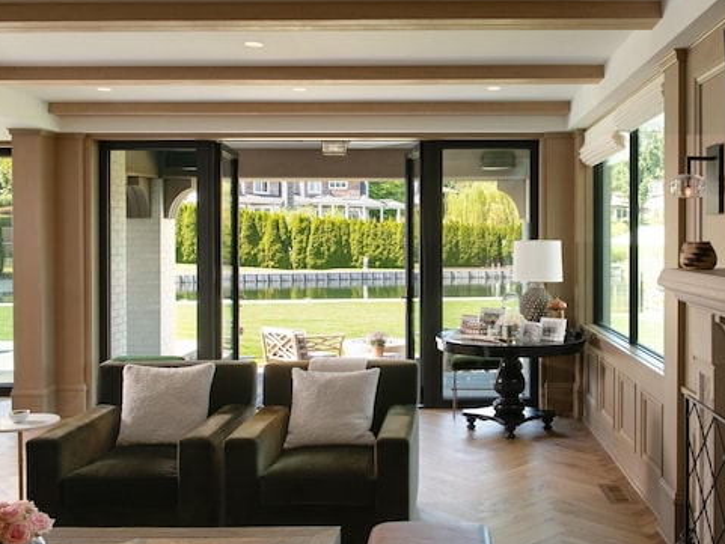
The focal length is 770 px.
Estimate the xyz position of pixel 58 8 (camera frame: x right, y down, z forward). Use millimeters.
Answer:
(-1409, -1223, 3596)

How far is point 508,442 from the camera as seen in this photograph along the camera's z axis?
5.68 metres

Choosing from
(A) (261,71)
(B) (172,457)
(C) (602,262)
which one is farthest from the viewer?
(C) (602,262)

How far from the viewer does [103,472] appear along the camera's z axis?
3.74m

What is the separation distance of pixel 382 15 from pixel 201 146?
3650 mm

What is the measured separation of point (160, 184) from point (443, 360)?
304cm

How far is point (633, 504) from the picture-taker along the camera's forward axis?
14.3ft

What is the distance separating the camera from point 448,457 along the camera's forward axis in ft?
17.4

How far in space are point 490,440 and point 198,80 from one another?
330 centimetres

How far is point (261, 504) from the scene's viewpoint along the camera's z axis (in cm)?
364

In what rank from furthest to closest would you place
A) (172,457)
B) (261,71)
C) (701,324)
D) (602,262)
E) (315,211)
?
1. (315,211)
2. (602,262)
3. (261,71)
4. (172,457)
5. (701,324)

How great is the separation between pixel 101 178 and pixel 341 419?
405 centimetres

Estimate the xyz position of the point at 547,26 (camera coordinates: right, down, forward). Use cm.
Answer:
(89, -118, 361)

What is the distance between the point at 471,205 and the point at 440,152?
0.54 metres

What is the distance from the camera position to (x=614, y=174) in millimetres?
5700

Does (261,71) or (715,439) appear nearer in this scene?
(715,439)

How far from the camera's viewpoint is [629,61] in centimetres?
419

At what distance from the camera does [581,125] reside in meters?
6.14

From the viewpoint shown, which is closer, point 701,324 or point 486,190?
point 701,324

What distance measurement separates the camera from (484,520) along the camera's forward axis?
13.6 feet

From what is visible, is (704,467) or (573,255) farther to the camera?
(573,255)

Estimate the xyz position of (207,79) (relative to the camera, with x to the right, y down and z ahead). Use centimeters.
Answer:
(-100, -124, 495)

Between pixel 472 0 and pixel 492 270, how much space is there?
12.0ft
